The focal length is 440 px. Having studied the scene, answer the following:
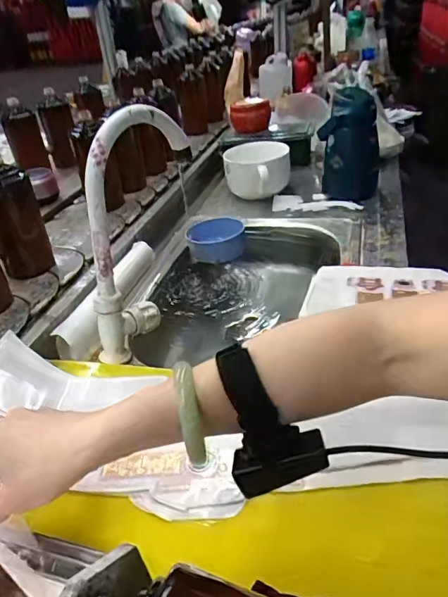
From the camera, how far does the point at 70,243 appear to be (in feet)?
2.764

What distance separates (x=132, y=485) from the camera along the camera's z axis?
1.353 feet

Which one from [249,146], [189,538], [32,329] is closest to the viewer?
[189,538]

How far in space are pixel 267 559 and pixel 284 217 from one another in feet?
2.195

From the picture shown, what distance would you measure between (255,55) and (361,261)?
4.176ft

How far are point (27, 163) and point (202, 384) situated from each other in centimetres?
101.3

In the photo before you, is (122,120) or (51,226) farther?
(51,226)

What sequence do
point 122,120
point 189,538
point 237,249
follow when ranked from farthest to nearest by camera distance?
point 237,249
point 122,120
point 189,538

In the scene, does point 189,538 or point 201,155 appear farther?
point 201,155

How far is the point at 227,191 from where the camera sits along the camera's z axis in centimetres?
100.7

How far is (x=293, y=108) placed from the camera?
138.8cm

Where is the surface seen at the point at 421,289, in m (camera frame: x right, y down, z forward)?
(0.281, -0.013, 0.628)

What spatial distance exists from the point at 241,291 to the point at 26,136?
72.8 cm

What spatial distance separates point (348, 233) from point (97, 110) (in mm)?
818

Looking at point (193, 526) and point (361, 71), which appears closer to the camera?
point (193, 526)

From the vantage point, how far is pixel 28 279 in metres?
0.728

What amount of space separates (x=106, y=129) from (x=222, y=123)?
110.8cm

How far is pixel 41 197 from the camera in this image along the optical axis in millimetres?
936

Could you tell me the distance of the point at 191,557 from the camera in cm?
36.3

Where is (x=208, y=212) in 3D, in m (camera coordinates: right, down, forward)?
(-0.037, -0.199, 1.029)

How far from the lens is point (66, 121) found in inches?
46.12

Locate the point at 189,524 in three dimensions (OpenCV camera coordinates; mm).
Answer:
(-30, 195, 380)

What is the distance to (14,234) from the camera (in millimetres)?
701
